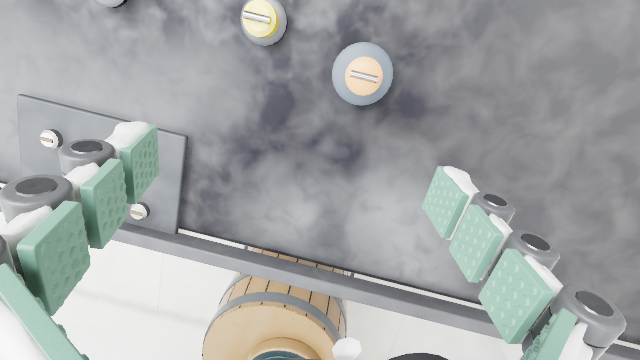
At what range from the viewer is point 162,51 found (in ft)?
1.34

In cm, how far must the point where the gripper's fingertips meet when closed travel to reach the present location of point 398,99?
28.5

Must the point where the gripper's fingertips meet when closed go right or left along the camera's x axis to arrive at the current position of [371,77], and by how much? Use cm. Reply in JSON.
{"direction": "right", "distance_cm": 5.6}

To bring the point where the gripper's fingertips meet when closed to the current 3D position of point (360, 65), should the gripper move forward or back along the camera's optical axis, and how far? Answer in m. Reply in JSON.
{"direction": "forward", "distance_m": 0.179}

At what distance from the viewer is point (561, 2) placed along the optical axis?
0.36 m

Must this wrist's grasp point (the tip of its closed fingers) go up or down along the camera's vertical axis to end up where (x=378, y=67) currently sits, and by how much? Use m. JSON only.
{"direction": "up", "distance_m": 0.102}

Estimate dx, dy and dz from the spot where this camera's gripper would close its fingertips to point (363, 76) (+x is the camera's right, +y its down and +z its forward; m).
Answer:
(0.049, -0.092, 0.178)

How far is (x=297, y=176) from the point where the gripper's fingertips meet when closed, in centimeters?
29.4

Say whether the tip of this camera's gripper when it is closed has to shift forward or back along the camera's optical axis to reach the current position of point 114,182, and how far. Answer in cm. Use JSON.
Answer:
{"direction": "back", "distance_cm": 4.4}

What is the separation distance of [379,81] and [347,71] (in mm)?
32

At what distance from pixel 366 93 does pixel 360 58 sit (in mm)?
33

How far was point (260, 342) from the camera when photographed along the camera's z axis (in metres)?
0.86

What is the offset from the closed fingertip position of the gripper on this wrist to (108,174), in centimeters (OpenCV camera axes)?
(-5.3, 0.3, -4.9)

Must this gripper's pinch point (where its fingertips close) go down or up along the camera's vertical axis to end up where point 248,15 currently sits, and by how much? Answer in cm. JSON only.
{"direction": "up", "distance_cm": 16.3}

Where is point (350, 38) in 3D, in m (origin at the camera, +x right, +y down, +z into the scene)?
(0.034, -0.157, 0.386)

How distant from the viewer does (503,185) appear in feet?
1.39

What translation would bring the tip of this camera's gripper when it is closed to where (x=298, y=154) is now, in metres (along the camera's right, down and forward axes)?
(-0.019, -0.027, 0.284)

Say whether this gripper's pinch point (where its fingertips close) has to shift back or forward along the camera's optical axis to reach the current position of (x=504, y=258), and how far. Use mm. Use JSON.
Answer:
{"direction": "back", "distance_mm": 43}

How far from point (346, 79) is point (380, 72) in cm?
3.3

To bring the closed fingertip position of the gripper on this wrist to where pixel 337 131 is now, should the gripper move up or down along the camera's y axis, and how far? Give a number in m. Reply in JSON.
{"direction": "up", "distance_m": 0.054}
